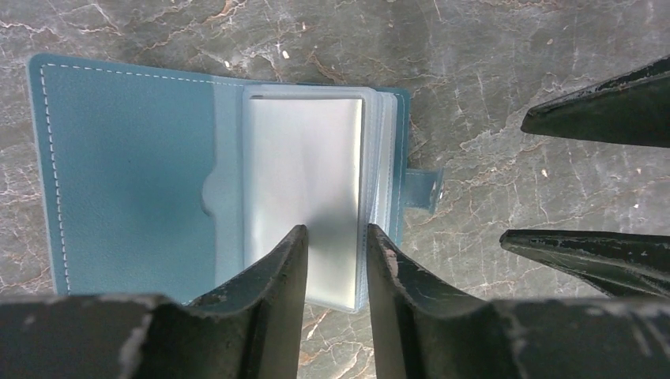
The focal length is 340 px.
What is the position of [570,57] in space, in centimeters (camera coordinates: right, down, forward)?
(13.2, -7.7, 19.4)

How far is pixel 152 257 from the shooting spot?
15.6cm

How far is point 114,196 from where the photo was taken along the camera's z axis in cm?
14.6

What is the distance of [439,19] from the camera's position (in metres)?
0.174

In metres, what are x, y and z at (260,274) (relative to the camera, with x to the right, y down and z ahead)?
(-0.022, 0.023, 0.092)

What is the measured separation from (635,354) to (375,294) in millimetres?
77

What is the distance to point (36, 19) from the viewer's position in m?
0.139

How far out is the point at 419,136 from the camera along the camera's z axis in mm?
184

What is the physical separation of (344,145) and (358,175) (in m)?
0.013

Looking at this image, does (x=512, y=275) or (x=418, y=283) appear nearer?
(x=418, y=283)

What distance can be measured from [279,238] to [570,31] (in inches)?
7.76

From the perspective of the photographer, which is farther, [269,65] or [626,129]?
[269,65]

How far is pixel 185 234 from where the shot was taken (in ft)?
0.525

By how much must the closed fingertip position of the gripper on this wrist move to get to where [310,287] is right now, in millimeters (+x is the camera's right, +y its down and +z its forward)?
(-12, 26, 8)

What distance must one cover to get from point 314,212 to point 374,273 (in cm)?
5.8

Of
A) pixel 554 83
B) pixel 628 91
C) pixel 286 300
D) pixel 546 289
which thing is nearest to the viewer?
pixel 286 300

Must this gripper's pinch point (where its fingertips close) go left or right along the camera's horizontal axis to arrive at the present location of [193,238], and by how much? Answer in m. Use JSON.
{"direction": "left", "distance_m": 0.068}

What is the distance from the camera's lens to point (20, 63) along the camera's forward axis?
0.141 m

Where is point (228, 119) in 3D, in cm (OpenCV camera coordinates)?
(-5.2, -3.3, 15.9)

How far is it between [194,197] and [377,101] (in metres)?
0.094

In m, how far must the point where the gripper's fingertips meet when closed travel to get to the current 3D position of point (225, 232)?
0.058

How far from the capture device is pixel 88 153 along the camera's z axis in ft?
0.459

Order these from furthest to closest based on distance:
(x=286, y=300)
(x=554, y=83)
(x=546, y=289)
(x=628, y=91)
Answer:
(x=546, y=289), (x=554, y=83), (x=628, y=91), (x=286, y=300)

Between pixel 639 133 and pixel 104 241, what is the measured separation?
0.720ft

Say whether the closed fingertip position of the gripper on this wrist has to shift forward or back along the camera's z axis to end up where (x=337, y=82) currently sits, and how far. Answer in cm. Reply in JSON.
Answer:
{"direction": "forward", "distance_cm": 2.0}

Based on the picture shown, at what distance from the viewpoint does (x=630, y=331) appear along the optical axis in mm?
32

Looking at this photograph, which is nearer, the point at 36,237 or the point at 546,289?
the point at 36,237
